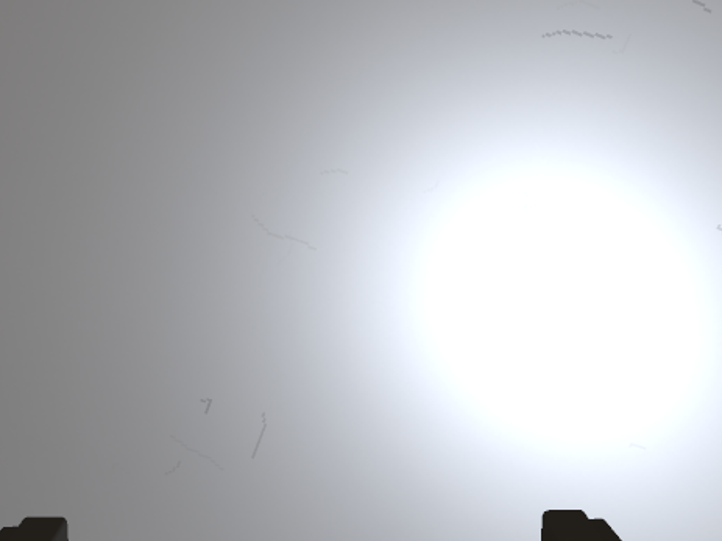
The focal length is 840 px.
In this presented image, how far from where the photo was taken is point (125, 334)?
13.9cm

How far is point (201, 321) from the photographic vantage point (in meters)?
0.14

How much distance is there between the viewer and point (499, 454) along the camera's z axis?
15.3cm

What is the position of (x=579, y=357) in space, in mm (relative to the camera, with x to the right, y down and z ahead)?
(38, 15, 150)

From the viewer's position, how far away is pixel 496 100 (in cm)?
13.5

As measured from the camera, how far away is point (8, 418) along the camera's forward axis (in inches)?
5.57

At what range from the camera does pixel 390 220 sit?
0.14 meters

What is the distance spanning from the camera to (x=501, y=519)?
0.517 feet

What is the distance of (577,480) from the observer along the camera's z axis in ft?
0.51

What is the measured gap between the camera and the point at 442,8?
13.0 cm
